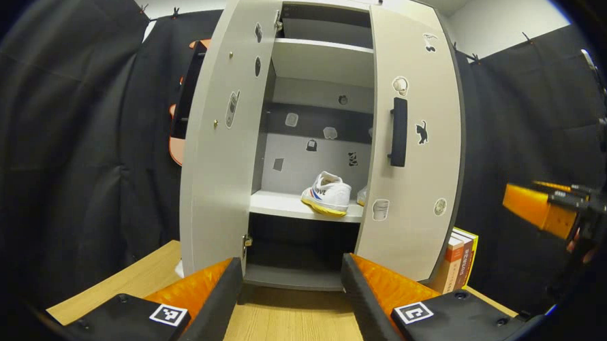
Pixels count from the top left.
The spot at x=286, y=96 lies at roughly 708 mm from the camera.
Seen from the camera, of the spot at x=230, y=222 and the spot at x=298, y=201 the further one is the spot at x=298, y=201.
Relative to the camera, the spot at x=330, y=122 is deeper than the spot at x=437, y=92 by 312 mm.
The spot at x=286, y=34 lies at a distance from the spot at x=330, y=122 of about 404 mm.
Along the camera's viewing axis, the spot at x=286, y=34 is 636 mm out.
In camera coordinates, the spot at x=424, y=106 has a depth of 413 mm.
The spot at x=230, y=222 and the spot at x=437, y=92 are 539 mm apart.
The distance from the spot at x=298, y=201 to the spot at x=286, y=96 is 405 mm.
